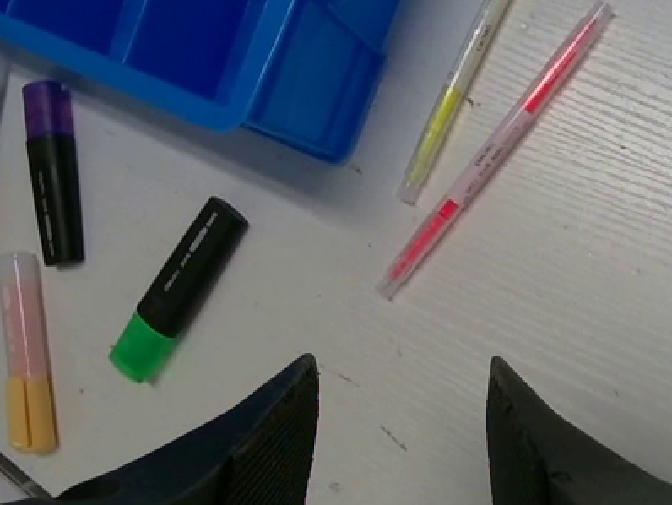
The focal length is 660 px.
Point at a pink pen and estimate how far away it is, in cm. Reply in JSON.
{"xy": [576, 46], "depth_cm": 26.8}
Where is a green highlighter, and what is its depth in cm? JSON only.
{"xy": [176, 296], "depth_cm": 33.4}
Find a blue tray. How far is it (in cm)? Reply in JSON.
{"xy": [235, 4], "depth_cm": 32.3}
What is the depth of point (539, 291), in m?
0.277
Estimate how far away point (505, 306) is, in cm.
28.3
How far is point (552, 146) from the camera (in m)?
0.276
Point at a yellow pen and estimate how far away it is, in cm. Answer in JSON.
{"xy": [475, 46], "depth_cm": 28.4}
